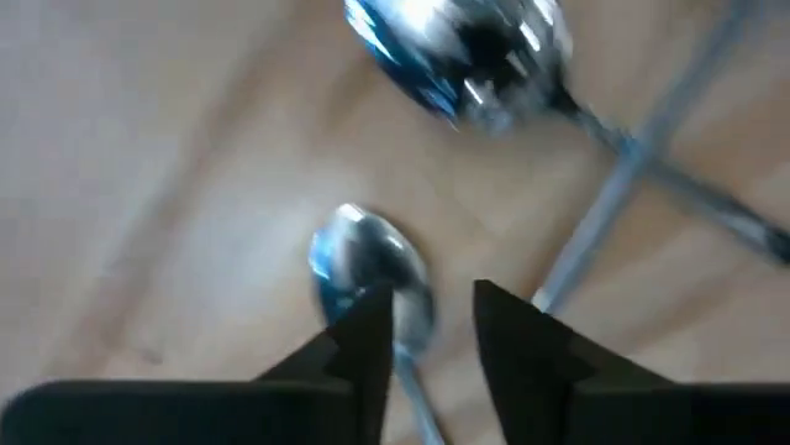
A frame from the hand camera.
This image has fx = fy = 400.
If a banner gradually covered the image from the bottom up, which of the spoon at column 363, row 255 or the shiny handle at column 404, row 364 would be hidden first?
the shiny handle
If the photo is cropped starting at the upper edge, would the shiny handle at column 404, row 364 be removed before the spoon at column 363, row 255?
no
